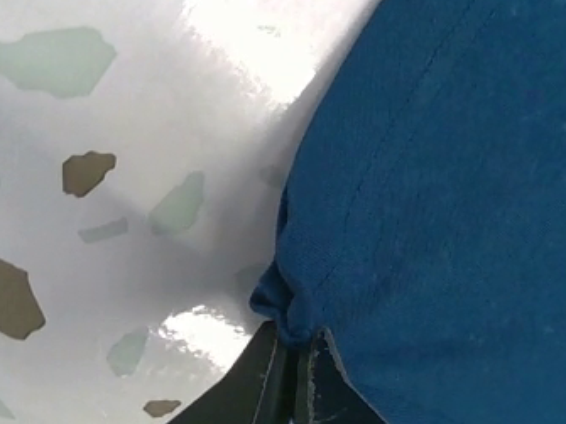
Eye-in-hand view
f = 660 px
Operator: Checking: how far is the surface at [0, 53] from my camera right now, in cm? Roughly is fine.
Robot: The depth is 13 cm.
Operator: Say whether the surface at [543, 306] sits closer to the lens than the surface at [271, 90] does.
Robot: nope
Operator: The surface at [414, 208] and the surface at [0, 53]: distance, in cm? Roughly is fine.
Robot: Just about 10 cm.
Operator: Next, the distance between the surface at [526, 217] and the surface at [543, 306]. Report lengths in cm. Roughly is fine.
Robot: Roughly 3 cm in a straight line.
